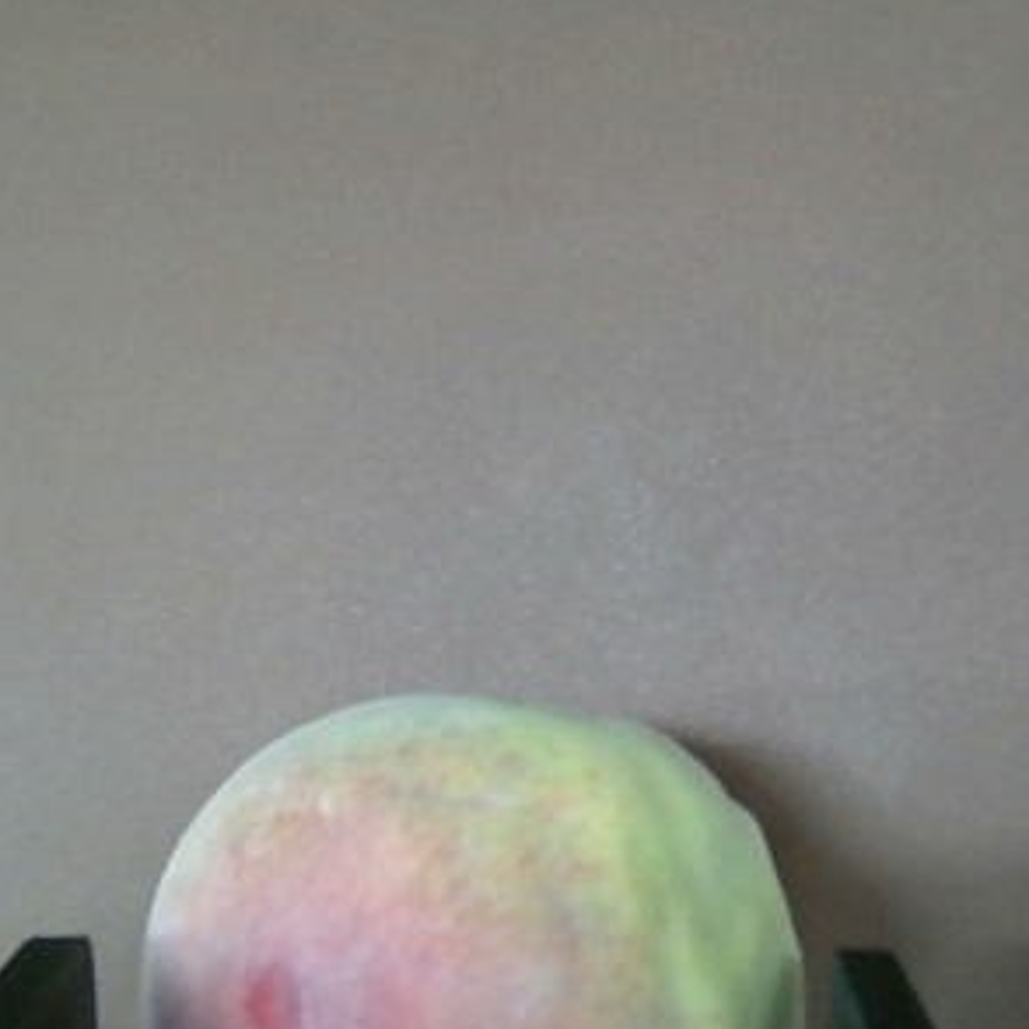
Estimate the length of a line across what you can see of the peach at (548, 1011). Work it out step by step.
Actual size: about 7.1 cm
Endpoints: (152, 1011), (799, 1011)
Apparent size = 799 - 152 = 647 px
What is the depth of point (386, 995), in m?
0.13
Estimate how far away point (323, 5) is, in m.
0.24
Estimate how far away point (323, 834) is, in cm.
14.3
